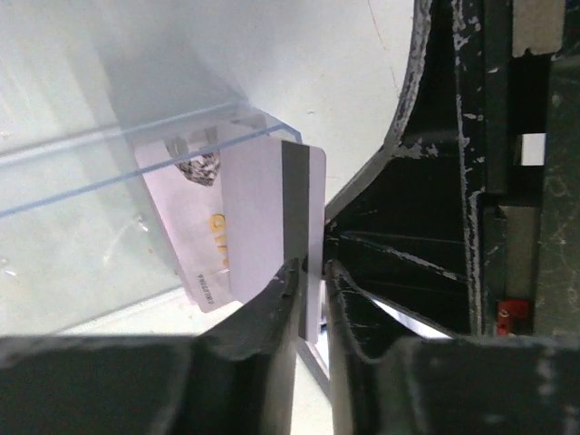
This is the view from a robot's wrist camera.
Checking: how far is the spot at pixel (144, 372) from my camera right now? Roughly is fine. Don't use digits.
three centimetres

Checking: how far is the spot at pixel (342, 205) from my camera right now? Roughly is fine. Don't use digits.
thirteen centimetres

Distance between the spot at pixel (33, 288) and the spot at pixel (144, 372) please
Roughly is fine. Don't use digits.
nineteen centimetres

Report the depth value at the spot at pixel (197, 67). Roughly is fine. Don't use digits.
eighteen centimetres

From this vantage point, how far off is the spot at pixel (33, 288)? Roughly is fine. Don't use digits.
nineteen centimetres

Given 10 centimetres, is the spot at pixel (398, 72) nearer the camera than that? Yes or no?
no

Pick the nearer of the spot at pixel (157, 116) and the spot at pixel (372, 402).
the spot at pixel (372, 402)

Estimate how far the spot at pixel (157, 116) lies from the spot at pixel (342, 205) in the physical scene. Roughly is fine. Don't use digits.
ten centimetres

